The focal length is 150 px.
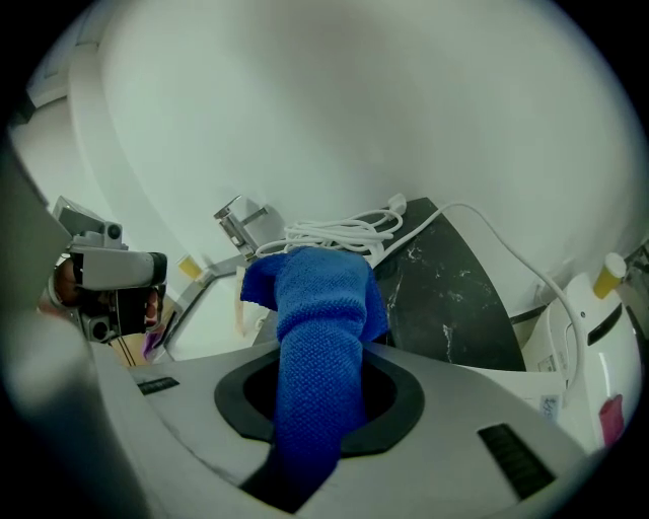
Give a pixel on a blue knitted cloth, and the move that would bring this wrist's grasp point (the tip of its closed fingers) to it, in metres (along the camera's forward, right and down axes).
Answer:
(316, 289), offset (-0.027, 0.003, -0.038)

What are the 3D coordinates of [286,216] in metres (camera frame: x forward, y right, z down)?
(0.452, -0.115, -0.133)

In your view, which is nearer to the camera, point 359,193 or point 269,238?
point 359,193

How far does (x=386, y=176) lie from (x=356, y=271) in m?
0.339

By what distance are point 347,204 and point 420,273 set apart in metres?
0.271

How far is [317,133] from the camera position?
30.1 cm

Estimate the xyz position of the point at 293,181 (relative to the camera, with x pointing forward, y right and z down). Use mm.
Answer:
(385, -83, -211)

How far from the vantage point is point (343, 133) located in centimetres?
29.1

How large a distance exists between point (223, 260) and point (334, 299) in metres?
0.760

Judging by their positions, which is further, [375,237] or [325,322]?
[375,237]

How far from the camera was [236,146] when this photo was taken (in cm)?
34.9

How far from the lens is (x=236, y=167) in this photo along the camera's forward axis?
15.28 inches

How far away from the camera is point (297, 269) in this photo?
93 millimetres

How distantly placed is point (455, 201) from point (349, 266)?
418 millimetres

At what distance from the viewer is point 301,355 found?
0.063 metres

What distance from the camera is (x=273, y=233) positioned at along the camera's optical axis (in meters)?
0.500

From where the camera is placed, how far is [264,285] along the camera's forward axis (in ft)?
0.337

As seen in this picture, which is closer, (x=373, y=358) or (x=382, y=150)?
(x=373, y=358)
